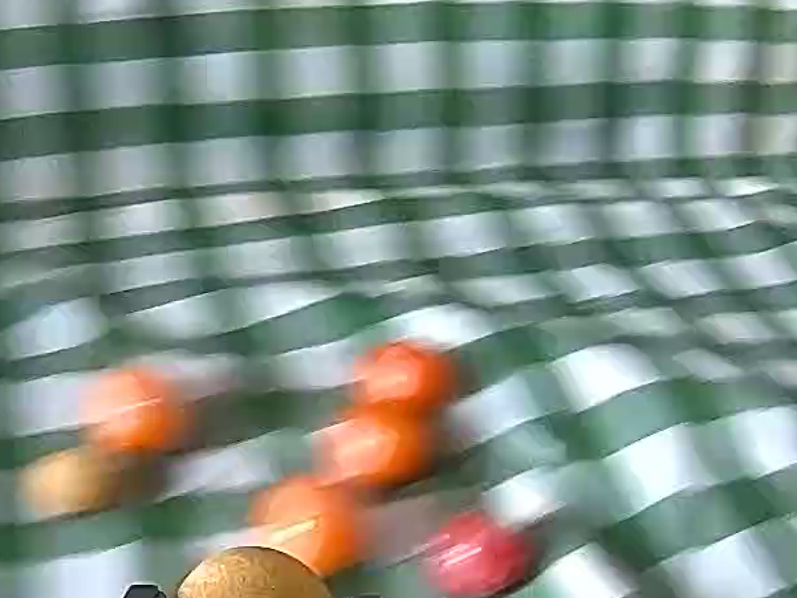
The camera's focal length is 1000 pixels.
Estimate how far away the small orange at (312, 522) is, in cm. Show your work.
True size ≈ 4.4 cm
Edge pixels: (261, 494), (364, 551)
Size in pixels = √((364 − 261)² + (551 − 494)²) = 118 px
Depth = focal length × true size ÷ size in pixels = 1000 × 4.4 ÷ 118 = 37.3 cm
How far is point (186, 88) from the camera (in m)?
0.609
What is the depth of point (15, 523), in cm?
37.8
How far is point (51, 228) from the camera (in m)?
0.586
